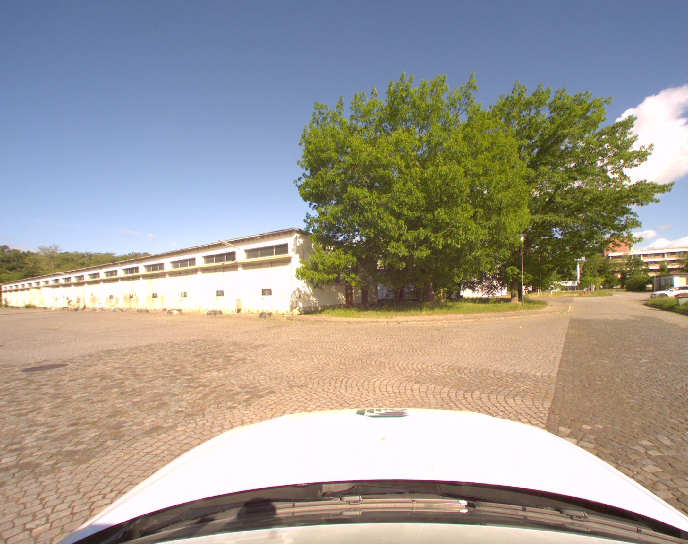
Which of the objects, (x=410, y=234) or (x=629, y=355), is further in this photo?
(x=410, y=234)

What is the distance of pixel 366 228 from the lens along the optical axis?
15.7 m

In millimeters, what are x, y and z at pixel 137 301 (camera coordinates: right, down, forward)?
(-22457, 3315, 36962)

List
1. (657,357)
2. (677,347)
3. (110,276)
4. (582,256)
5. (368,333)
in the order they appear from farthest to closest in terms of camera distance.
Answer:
(110,276) → (582,256) → (368,333) → (677,347) → (657,357)

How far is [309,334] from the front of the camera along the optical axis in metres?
11.6

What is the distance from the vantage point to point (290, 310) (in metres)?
21.5

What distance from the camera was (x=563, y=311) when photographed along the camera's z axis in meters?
19.9

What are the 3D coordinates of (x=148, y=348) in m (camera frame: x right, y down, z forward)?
(-5.70, 2.24, 9.77)

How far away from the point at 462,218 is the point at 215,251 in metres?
20.7

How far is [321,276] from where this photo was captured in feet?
57.7

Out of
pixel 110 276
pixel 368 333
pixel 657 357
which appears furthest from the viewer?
pixel 110 276

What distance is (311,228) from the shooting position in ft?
64.3

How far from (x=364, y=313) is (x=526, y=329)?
30.2 feet

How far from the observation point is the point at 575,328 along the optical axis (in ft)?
35.5

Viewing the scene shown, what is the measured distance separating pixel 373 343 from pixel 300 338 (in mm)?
2853

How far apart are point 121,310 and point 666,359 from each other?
4079 cm

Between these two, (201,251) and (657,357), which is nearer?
(657,357)

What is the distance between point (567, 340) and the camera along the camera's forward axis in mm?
8284

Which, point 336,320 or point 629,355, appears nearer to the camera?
point 629,355

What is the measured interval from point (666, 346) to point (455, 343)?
516 centimetres

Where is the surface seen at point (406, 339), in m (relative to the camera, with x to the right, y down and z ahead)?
(2.01, 2.11, 9.57)

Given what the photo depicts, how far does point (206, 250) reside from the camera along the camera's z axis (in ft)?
92.2

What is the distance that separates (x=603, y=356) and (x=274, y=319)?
16185 millimetres
